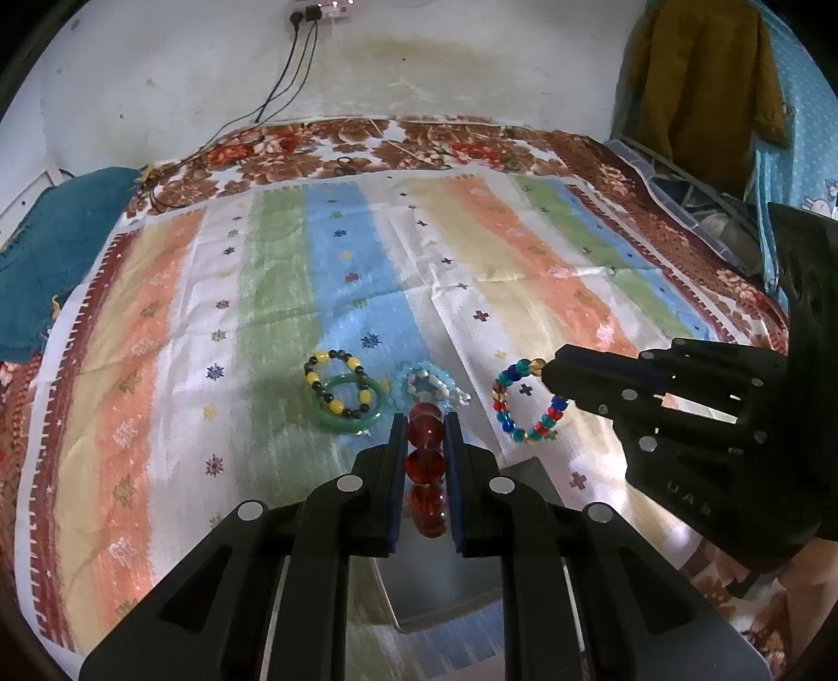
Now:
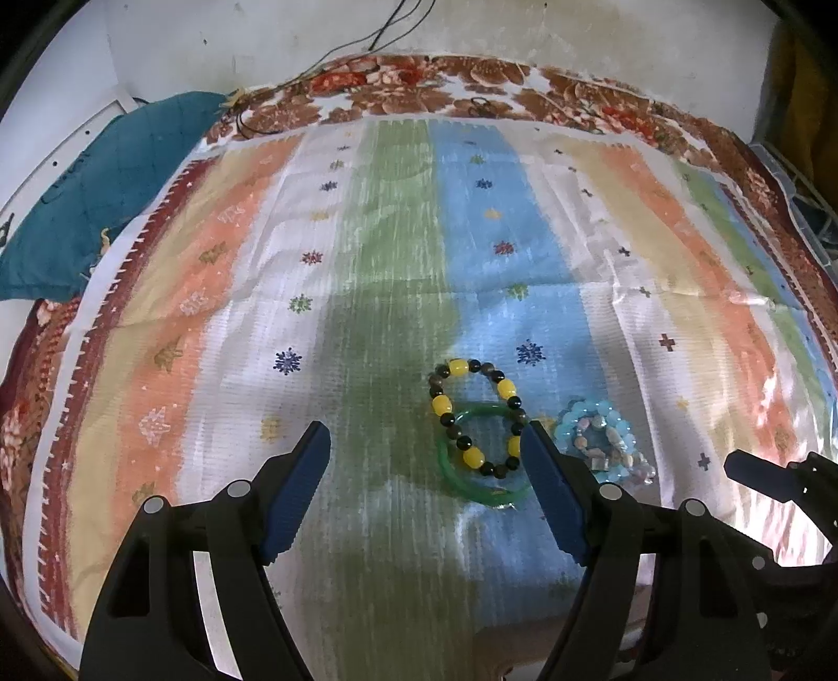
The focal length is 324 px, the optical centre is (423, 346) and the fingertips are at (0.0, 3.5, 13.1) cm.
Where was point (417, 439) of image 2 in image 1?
[301, 403]
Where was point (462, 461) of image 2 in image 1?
[330, 410]
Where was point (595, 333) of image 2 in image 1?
[418, 320]
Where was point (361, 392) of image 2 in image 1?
[263, 382]
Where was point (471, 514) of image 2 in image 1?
[341, 442]
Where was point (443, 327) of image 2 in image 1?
[312, 334]
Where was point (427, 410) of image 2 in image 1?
[306, 386]
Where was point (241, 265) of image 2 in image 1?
[173, 316]
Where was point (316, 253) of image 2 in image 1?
[225, 301]
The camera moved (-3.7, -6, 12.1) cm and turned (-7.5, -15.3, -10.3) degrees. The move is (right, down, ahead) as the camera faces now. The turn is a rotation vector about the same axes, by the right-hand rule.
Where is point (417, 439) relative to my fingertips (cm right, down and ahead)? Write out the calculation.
Same point in image 1: (301, 403)
Lens distortion: small
With the camera's turn undone = (301, 403) rotated by (7.5, 15.3, 10.3) degrees = (389, 344)
Shift in y = 344 - 439 = -95 px
Pixels from centre = 344 - 346 = -2 px
Depth = (focal length × move down - pixels from centre × move ahead) / shift = (324 × (-6) - (-2) × 12.1) / (-95) = (-1944 - (-24.2)) / (-95) = -1919.8 / (-95) = 20.2 cm
Right of the camera = (x - centre x) × depth / focal length = (417 - 423) × 20.2 / 324 = -0.4 cm
Down from the camera = (y - centre y) × depth / focal length = (439 - 346) × 20.2 / 324 = 5.8 cm
Offset = (right, down, depth) - fingertips = (-0.4, 5.8, 20.2) - (0.0, 3.5, 13.1) = (-0.4, 2.3, 7.1) cm
Would closing now pinch that exact spot? no
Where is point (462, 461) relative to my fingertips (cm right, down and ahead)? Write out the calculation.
Same point in image 1: (330, 410)
Lens distortion: small
With the camera's turn undone = (330, 410) rotated by (7.5, 15.3, 10.3) degrees = (414, 356)
Shift in y = 356 - 461 = -105 px
Pixels from centre = 356 - 346 = 10 px
Depth = (focal length × move down - pixels from centre × move ahead) / shift = (324 × (-6) - 10 × 12.1) / (-105) = (-1944 - 121) / (-105) = -2065 / (-105) = 19.7 cm
Right of the camera ≈ 2.5 cm
Down from the camera ≈ 7.3 cm
Offset = (right, down, depth) - fingertips = (2.5, 7.3, 19.7) - (0.0, 3.5, 13.1) = (2.5, 3.8, 6.6) cm
Would closing now pinch that exact spot? no
